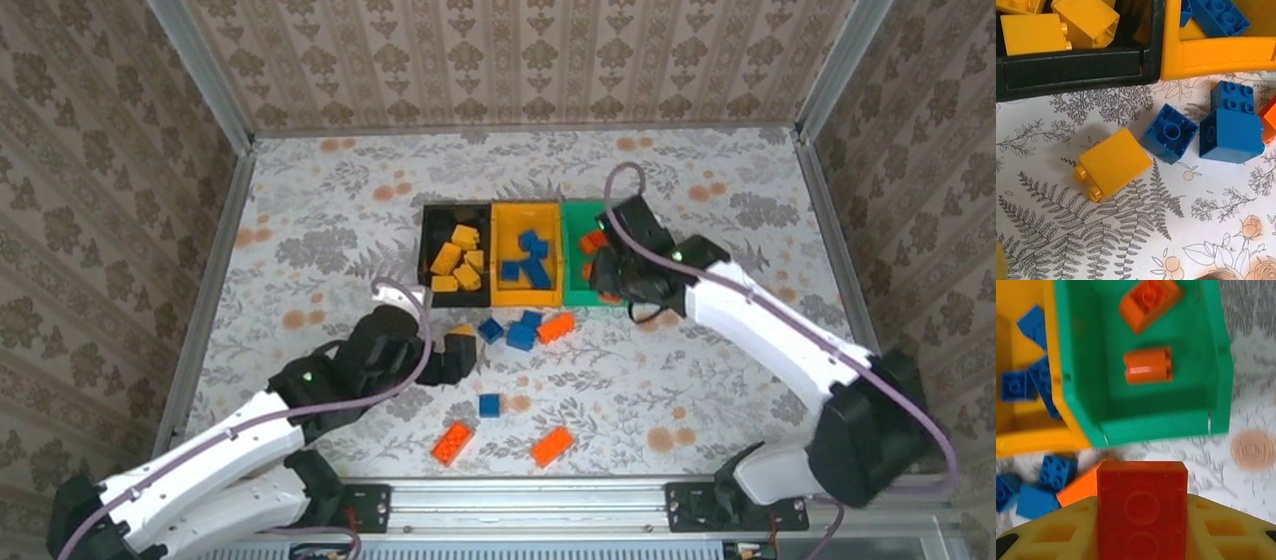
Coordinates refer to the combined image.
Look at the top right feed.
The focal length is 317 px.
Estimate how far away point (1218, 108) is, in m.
0.241
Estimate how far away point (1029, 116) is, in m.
0.229
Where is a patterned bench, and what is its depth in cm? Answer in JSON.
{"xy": [1016, 211], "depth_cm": 20.6}
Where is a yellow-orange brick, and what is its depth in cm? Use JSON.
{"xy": [1114, 164], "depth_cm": 20.3}
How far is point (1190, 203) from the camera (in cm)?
24.3
